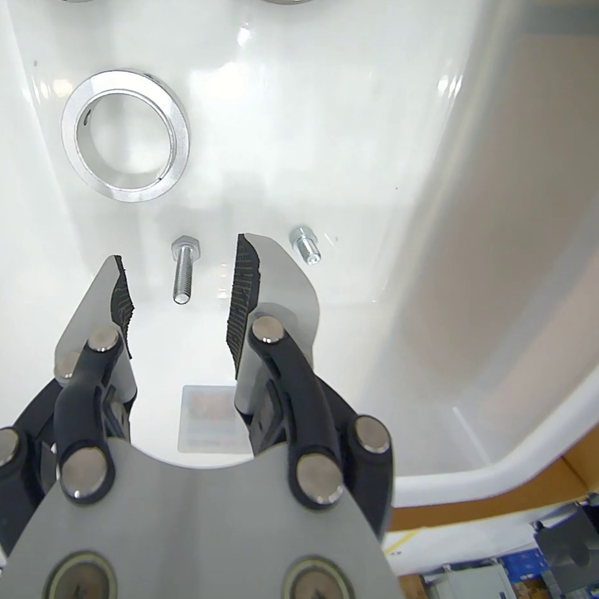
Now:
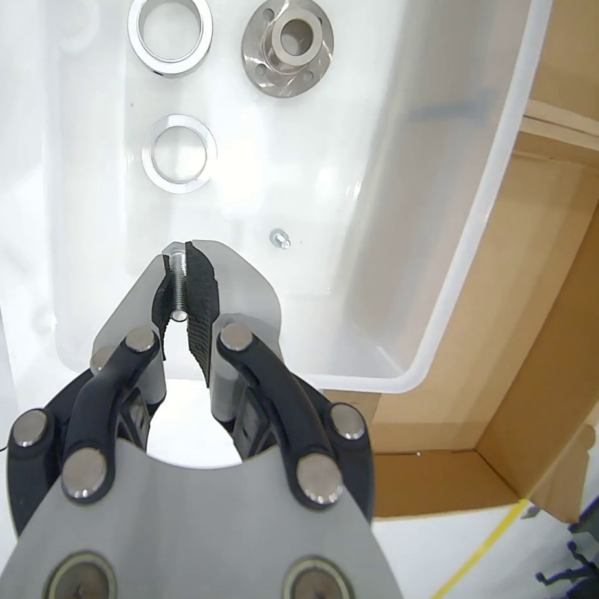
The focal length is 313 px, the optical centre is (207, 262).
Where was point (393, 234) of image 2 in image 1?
[496, 243]
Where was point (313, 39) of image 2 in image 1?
out of view
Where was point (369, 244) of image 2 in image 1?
[445, 242]
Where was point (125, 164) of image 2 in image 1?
[54, 161]
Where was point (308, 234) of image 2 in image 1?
[348, 227]
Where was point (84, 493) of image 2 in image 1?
on the gripper
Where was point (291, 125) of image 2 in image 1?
[314, 56]
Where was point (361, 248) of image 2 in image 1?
[431, 243]
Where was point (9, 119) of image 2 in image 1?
out of view
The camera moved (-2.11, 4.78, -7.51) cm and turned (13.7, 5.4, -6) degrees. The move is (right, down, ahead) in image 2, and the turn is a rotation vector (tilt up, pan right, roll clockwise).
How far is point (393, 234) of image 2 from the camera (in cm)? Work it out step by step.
Same point in image 1: (496, 243)
Lens distortion: too large to triangulate
Depth: about 18.9 cm
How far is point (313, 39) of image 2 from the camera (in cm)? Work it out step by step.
Same point in image 1: out of view, so can't triangulate
Depth: about 16.8 cm
